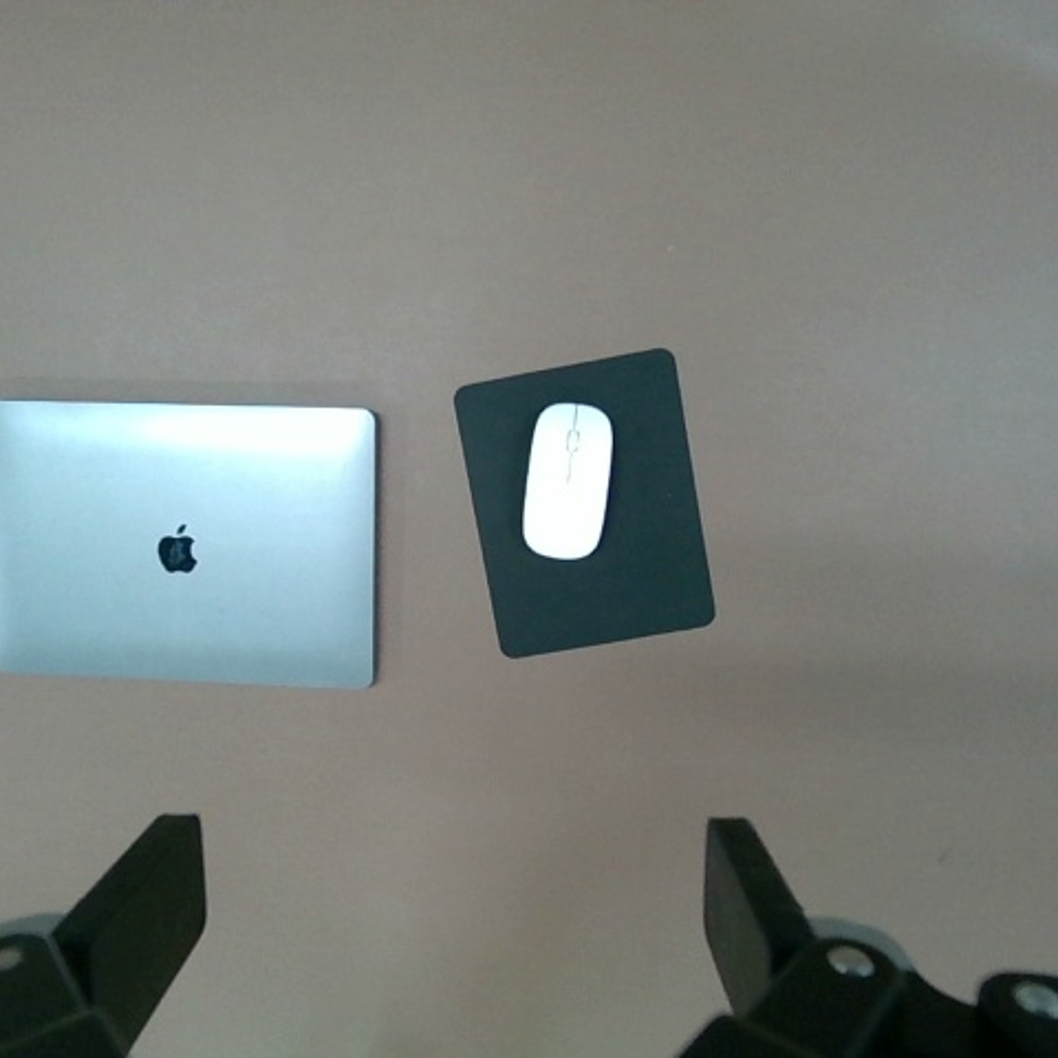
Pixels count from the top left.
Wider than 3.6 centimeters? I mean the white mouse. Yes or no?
Yes.
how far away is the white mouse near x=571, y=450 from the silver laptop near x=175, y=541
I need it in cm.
Just about 30.5 centimeters.
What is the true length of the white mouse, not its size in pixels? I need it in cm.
11.2 centimeters or so.
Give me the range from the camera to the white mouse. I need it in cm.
60.5 centimeters.
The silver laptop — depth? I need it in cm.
Depth: 64.3 centimeters.
